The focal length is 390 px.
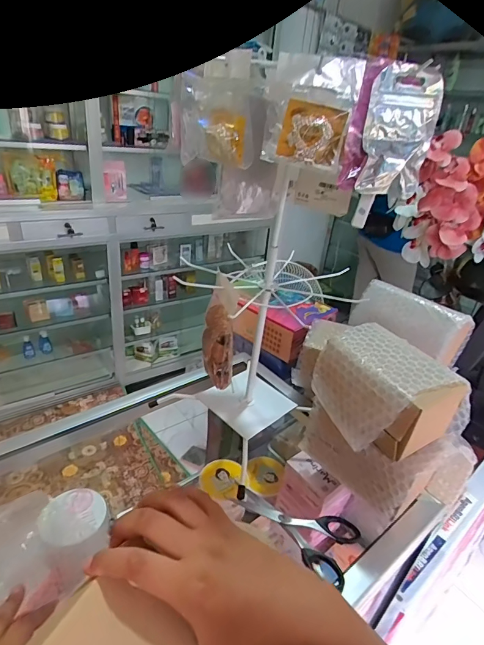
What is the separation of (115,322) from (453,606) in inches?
69.03

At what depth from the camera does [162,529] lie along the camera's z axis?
0.257 m

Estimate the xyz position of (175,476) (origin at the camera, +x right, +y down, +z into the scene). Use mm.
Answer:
(-283, 655, 1652)

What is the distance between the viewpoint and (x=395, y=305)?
2.029 feet

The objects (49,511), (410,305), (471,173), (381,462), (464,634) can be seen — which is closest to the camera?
(381,462)

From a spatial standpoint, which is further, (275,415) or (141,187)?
(141,187)

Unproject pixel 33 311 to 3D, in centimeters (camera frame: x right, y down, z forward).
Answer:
(-91.0, -4.7, 169.6)

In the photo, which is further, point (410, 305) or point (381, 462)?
point (410, 305)

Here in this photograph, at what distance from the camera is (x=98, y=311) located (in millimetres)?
1890

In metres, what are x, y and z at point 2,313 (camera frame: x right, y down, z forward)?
(-1.000, -0.037, 1.616)

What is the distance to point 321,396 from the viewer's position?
468 mm

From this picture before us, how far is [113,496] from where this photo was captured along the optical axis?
1.534 meters

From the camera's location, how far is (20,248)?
1.591 metres

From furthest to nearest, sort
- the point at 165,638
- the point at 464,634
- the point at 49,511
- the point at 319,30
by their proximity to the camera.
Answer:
the point at 319,30
the point at 464,634
the point at 49,511
the point at 165,638

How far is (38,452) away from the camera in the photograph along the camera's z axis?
65.30 inches

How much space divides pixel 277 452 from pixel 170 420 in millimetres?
1220

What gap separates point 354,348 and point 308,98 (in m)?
0.265

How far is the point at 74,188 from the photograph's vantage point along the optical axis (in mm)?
1725

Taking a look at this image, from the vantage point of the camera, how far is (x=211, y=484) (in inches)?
24.52

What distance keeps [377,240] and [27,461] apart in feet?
6.806

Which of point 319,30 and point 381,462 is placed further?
point 319,30

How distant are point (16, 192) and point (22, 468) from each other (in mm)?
1141

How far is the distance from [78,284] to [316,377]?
1576 millimetres
